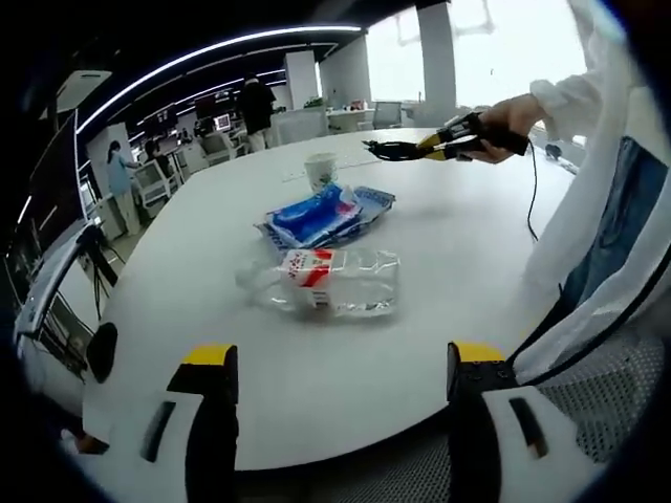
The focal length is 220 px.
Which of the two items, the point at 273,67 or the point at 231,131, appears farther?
the point at 273,67

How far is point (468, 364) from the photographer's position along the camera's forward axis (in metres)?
0.076

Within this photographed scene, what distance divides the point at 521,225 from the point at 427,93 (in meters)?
3.205

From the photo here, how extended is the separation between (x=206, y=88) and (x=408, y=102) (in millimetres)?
5112

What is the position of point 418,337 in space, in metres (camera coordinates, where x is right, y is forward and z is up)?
(0.072, 0.186, -0.083)

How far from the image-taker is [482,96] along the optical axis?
5.681ft

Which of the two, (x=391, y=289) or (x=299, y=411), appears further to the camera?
(x=391, y=289)

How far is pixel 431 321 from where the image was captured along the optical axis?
19.8 cm

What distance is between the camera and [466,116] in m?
0.280

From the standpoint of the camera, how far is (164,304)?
24.0 centimetres

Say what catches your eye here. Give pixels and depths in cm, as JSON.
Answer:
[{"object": "bench", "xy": [440, 272], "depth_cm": 24.7}]

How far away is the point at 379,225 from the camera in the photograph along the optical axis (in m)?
0.339

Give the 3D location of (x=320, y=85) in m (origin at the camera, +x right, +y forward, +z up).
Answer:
(-0.654, 5.214, 4.854)

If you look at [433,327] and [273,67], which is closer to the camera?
[433,327]

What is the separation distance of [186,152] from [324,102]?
3503 mm

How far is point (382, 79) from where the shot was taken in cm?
330.2

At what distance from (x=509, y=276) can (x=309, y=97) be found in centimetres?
624.8

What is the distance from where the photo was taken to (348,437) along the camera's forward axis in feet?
0.399
